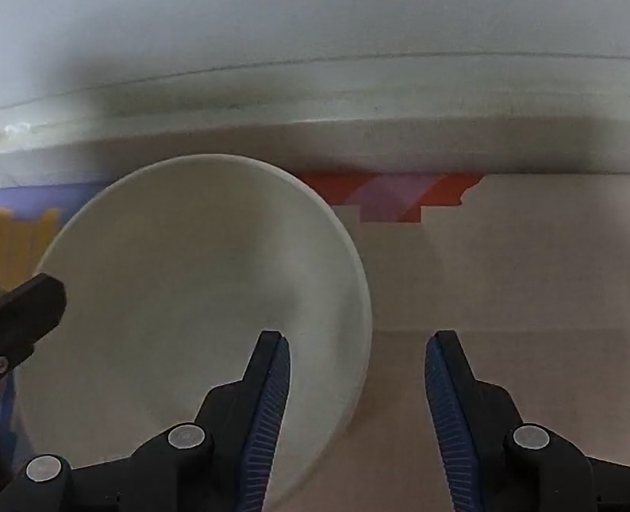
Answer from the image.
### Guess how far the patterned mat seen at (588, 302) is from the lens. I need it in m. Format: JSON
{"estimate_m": 0.162}

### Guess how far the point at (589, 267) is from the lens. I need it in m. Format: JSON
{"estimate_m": 0.166}

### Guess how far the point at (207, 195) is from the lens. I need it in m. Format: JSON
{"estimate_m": 0.161}

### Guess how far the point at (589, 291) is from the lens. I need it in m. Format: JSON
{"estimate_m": 0.163}

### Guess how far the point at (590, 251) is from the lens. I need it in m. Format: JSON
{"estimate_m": 0.168}

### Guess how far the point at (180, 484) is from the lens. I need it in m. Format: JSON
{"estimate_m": 0.071}

